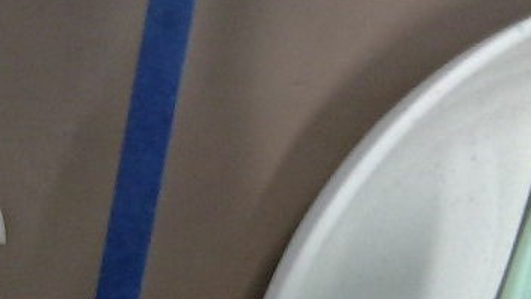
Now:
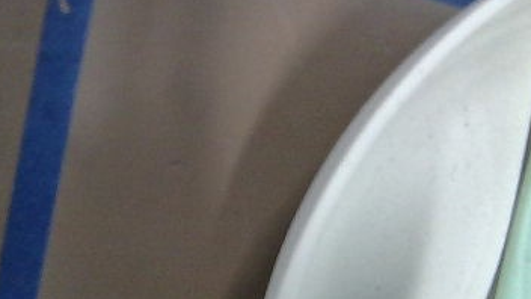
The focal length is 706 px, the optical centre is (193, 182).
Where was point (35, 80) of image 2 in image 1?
out of view
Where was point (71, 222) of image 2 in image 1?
[188, 144]
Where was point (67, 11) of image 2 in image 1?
out of view
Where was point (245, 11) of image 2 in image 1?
out of view
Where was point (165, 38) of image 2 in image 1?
out of view
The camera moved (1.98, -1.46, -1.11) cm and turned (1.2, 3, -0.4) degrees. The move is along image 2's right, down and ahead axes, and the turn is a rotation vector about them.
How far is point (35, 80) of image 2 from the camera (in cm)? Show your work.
Match in image 1: out of view, so can't triangulate
Depth ≈ 15.8 cm
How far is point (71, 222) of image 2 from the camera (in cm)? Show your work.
Match in image 1: (188, 144)
Lens distortion: small
Without the rotation = (188, 144) rotated by (-1.2, -3, 0.4) degrees = (151, 159)
Disparity in x = 151 − 71 = 80 px
Pixels from centre = 151 − 193 = -42 px
Depth = (focal length × move right − pixels from centre × move ahead) ÷ disparity = (706 × 1.98 − (-42) × (-1.11)) ÷ 80 = (1397.88 − 46.62) ÷ 80 = 1351.26 ÷ 80 = 16.9 cm
